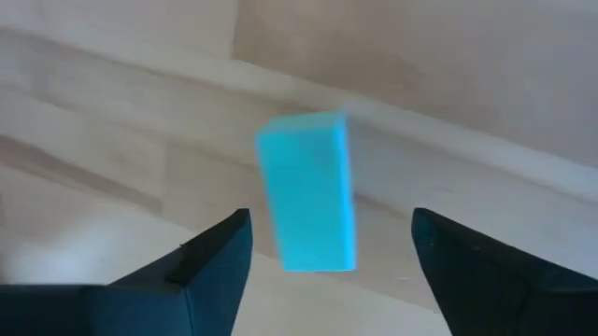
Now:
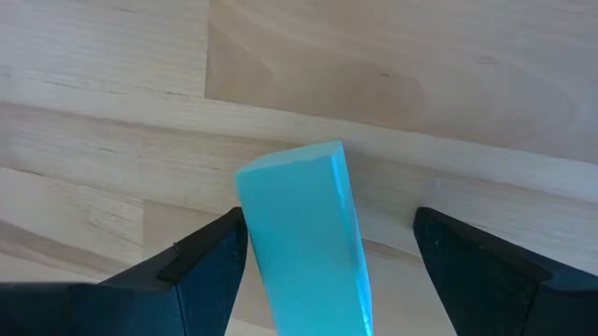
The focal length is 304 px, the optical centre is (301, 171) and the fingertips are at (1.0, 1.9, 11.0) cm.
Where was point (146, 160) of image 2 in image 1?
[173, 106]
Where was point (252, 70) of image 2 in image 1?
[273, 40]
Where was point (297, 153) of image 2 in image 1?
[307, 121]
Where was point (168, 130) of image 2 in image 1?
[195, 82]
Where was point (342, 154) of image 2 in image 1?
[345, 124]
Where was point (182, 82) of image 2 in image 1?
[211, 43]
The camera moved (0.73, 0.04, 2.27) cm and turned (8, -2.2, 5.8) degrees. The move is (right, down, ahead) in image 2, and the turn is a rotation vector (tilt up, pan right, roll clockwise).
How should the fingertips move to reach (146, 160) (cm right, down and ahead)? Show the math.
Same point in image 1: (173, 106)
Lens distortion: small
Without the rotation = (173, 106) rotated by (-8, 2.2, -5.8) degrees = (185, 162)
Disparity in x = 185 - 146 = 39 px
Pixels from centre = 185 - 301 = -116 px
Depth = (focal length * move right - pixels from centre * move ahead) / disparity = (304 * 0.73 - (-116) * 2.27) / 39 = (221.92 - (-263.32)) / 39 = 485.24 / 39 = 12.4 cm
Right of the camera = (x - centre x) * depth / focal length = (146 - 301) * 12.4 / 304 = -6.3 cm
Down from the camera = (y - centre y) * depth / focal length = (160 - 171) * 12.4 / 304 = -0.4 cm
From the fingertips = (right, down, depth) - fingertips = (-6.3, -0.4, 12.4) - (1.0, 1.9, 11.0) = (-7.3, -2.3, 1.4) cm
Between the fingers? no
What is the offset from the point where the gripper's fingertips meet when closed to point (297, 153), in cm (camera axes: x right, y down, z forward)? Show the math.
Same point in image 1: (307, 121)
Lens distortion: small
Without the rotation = (307, 121) rotated by (-8, 2.2, -5.8) degrees = (316, 163)
Disparity in x = 316 - 297 = 19 px
Pixels from centre = 316 - 301 = 15 px
Depth = (focal length * move right - pixels from centre * move ahead) / disparity = (304 * 0.73 - 15 * 2.27) / 19 = (221.92 - 34.05) / 19 = 187.87 / 19 = 9.9 cm
Right of the camera = (x - centre x) * depth / focal length = (297 - 301) * 9.9 / 304 = -0.1 cm
Down from the camera = (y - centre y) * depth / focal length = (153 - 171) * 9.9 / 304 = -0.6 cm
From the fingertips = (right, down, depth) - fingertips = (-0.1, -0.6, 9.9) - (1.0, 1.9, 11.0) = (-1.1, -2.5, -1.1) cm
Between the fingers? no
